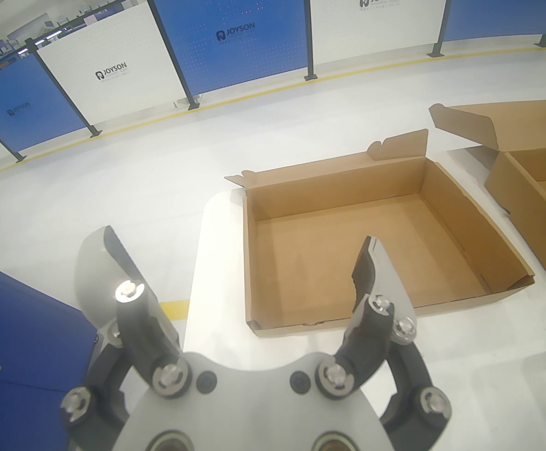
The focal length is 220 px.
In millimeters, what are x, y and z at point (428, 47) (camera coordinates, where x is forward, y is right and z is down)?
(2670, 1915, -2178)

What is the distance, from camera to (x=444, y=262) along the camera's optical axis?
0.32 meters

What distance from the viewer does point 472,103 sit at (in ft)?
6.17

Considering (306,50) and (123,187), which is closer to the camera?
(123,187)

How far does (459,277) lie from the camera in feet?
0.99

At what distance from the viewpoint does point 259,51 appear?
246.2cm

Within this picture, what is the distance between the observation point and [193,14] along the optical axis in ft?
6.84

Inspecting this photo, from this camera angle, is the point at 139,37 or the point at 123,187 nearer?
the point at 123,187

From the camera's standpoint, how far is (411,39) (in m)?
2.54

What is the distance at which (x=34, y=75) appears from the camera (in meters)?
2.14

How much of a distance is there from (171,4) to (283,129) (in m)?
1.69

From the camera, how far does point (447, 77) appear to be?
2259mm

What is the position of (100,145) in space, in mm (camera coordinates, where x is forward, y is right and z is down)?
(2609, -2208, -1025)

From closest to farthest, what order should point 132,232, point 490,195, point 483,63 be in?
point 490,195
point 132,232
point 483,63

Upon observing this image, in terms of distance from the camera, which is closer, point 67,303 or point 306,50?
point 67,303

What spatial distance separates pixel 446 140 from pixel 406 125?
0.39 metres

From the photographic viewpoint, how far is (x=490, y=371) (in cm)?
23.5

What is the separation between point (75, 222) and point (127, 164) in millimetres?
788

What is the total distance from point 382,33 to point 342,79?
67.4 centimetres

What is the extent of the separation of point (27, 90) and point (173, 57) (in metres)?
1.89

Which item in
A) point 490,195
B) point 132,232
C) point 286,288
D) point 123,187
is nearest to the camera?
point 286,288

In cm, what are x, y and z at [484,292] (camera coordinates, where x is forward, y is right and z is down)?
(28.3, 27.1, 8.6)

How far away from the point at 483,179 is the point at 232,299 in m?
0.50
